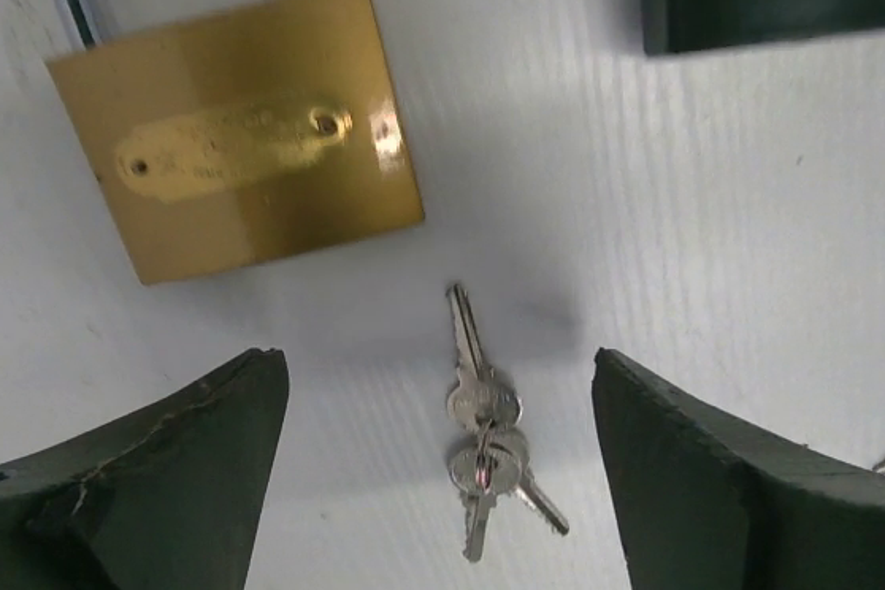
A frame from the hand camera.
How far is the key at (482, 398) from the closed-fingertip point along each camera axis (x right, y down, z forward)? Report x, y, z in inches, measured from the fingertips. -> 0.5, 0.5, 0.6
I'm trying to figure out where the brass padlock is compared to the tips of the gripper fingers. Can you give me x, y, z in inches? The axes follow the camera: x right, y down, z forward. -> -1.5, -1.9, -1.0
